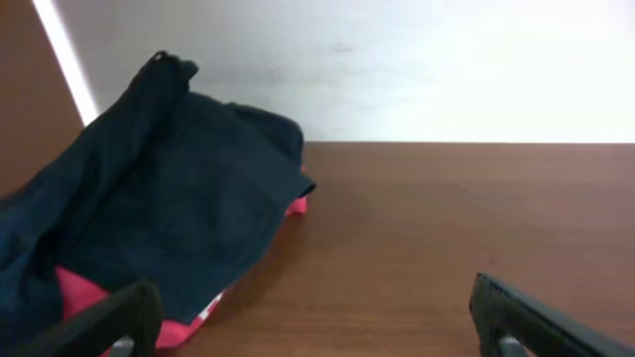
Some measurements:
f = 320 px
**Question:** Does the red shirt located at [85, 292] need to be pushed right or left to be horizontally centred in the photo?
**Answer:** right

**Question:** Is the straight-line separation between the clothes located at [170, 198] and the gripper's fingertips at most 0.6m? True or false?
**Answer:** True.

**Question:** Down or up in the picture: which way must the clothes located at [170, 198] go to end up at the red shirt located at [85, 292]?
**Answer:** down

